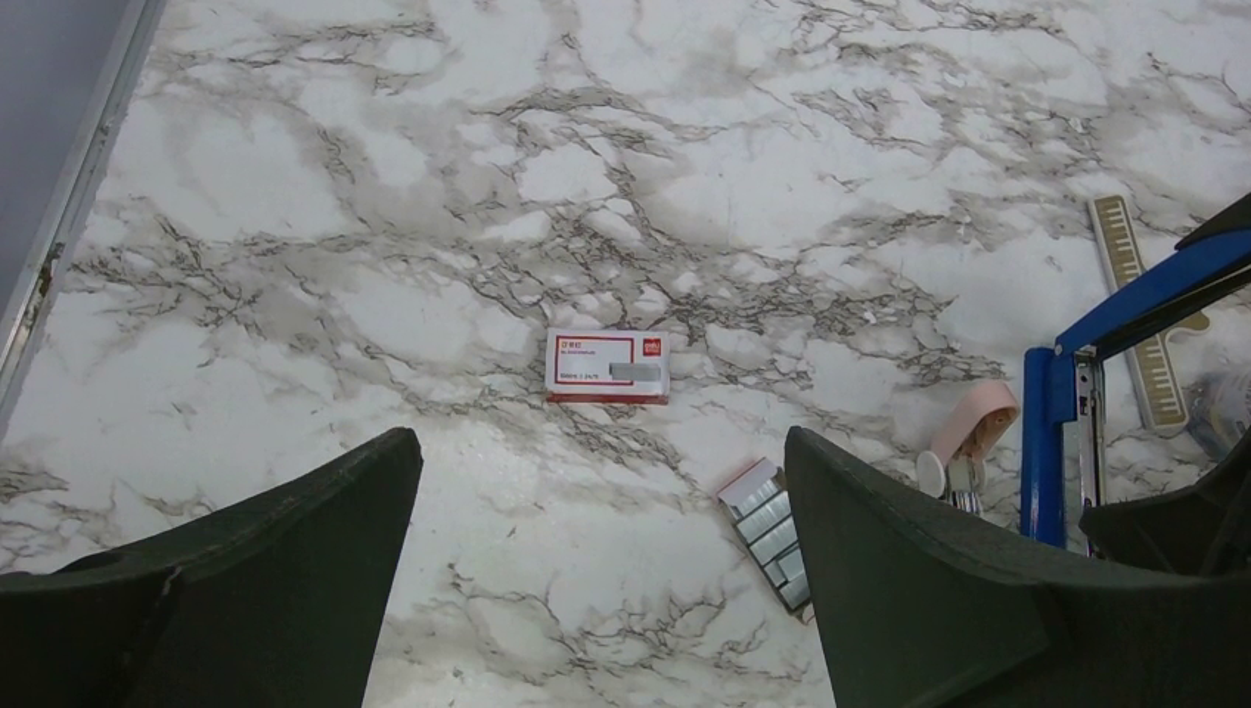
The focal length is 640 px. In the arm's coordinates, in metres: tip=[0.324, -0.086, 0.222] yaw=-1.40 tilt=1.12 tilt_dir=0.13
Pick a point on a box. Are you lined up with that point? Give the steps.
Box: at (607, 366)
Where the gripper would land, going straight down: (585, 489)
Gap right in the picture ≈ 0.010 m
Gap up in the picture ≈ 0.064 m
Picture right, in the arm's axes = (cos(yaw), sin(yaw)) = (cos(-1.40), sin(-1.40)) = (0.170, -0.985)
Picture up, in the arm's axes = (-sin(yaw), cos(yaw)) = (0.985, 0.170)
Move = gap right · picture right + gap up · picture up = 0.010 · (0.170, -0.985) + 0.064 · (0.985, 0.170) = (0.065, 0.001) m
New position = tip + move = (0.324, -0.086) + (0.065, 0.001) = (0.389, -0.085) m
Length of the move = √(0.065² + 0.001²) = 0.065 m
Lined up (within 0.02 m)? 0.065 ≥ 0.02, so no
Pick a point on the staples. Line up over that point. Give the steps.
Staples: at (767, 528)
Where the gripper would land, going straight down: (585, 489)
Gap right in the picture ≈ 0.099 m
Gap up in the picture ≈ -0.022 m
Picture right, in the arm's axes = (cos(yaw), sin(yaw)) = (cos(-1.40), sin(-1.40)) = (0.170, -0.985)
Picture up, in the arm's axes = (-sin(yaw), cos(yaw)) = (0.985, 0.170)
Move = gap right · picture right + gap up · picture up = 0.099 · (0.170, -0.985) + (-0.022) · (0.985, 0.170) = (-0.005, -0.101) m
New position = tip + move = (0.324, -0.086) + (-0.005, -0.101) = (0.319, -0.187) m
Length of the move = √((-0.005)² + (-0.101)²) = 0.101 m
Already lined up (within 0.02 m)? 0.101 ≥ 0.02, so no
